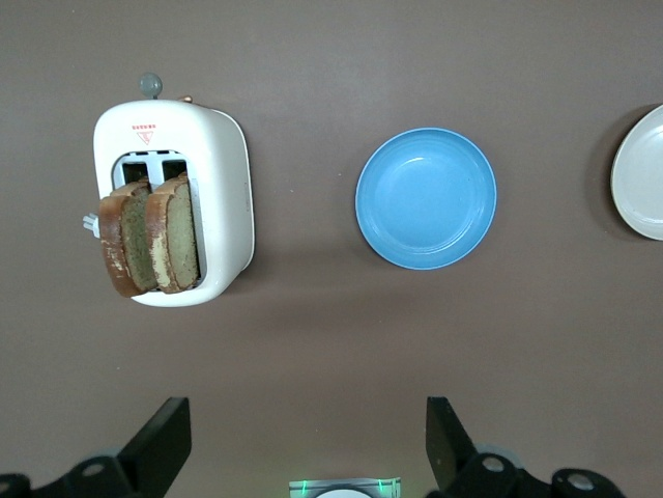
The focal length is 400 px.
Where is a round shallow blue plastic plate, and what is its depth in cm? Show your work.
Location: (425, 198)
Opposite edges: (354, 199), (496, 199)
Apparent size = 496 - 354 = 142 px
Actual size ≈ 19.9 cm
Distance from the camera = focal length * actual size / apparent size = 400 * 19.9 / 142 = 56.1 cm
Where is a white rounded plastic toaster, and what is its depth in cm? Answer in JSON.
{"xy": [212, 198], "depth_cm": 42.3}
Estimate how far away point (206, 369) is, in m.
0.644
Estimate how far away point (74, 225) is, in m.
0.586
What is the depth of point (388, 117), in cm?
55.5
